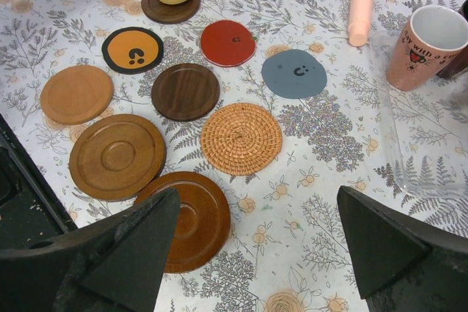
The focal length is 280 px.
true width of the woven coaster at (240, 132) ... 98 millimetres
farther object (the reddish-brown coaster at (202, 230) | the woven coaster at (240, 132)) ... the woven coaster
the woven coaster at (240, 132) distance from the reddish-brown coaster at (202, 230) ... 124 millimetres
